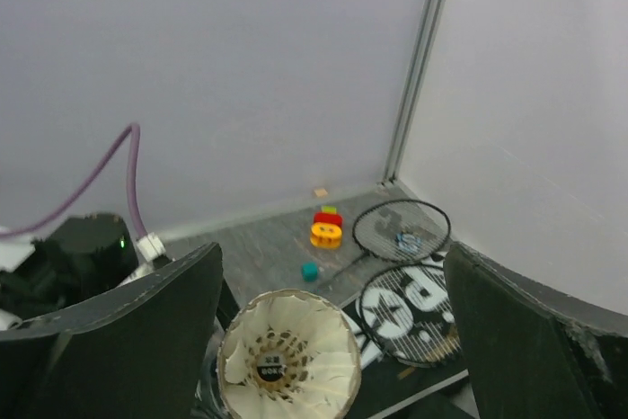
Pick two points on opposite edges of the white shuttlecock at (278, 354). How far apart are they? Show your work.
Real span ≈ 7.0 cm
Edges: (217, 354), (359, 354)
Span in pixels = 359 - 217 = 142 px
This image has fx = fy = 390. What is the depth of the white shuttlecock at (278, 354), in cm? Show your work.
Distance from the camera = focal length * real span / span in pixels = 390 * 7.0 / 142 = 19.2 cm
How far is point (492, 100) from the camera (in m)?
0.75
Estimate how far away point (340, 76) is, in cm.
83.0
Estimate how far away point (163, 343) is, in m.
0.10
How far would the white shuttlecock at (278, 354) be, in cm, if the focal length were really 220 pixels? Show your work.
Distance from the camera = focal length * real span / span in pixels = 220 * 7.0 / 142 = 10.8 cm
